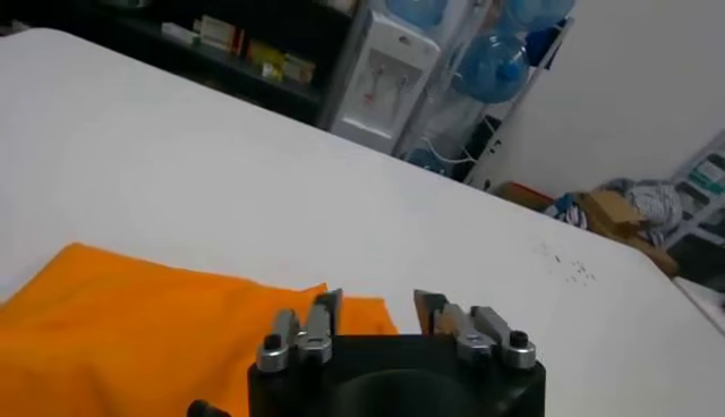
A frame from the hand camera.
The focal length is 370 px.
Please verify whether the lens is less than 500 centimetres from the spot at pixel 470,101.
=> yes
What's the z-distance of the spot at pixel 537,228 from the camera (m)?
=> 0.694 metres
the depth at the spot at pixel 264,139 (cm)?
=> 53.7 centimetres
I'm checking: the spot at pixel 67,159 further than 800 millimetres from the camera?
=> no
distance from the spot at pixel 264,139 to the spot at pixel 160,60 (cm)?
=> 159.8 centimetres
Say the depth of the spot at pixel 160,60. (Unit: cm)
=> 175.5 centimetres
